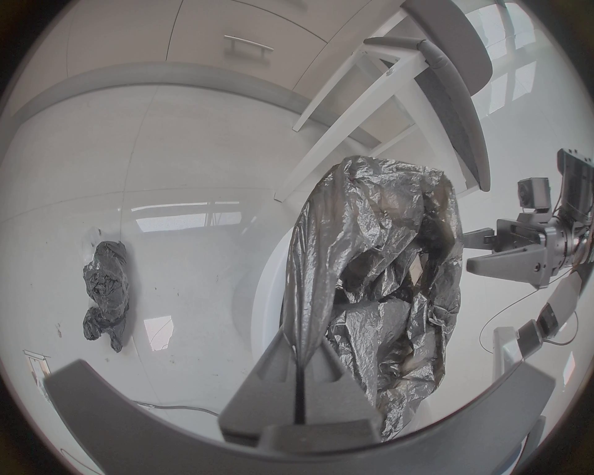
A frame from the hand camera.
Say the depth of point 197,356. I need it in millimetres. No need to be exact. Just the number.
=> 223
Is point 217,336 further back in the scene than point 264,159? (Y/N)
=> N.
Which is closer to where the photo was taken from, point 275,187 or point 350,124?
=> point 350,124
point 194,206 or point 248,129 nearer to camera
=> point 194,206
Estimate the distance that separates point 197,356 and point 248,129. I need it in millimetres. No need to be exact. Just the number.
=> 618
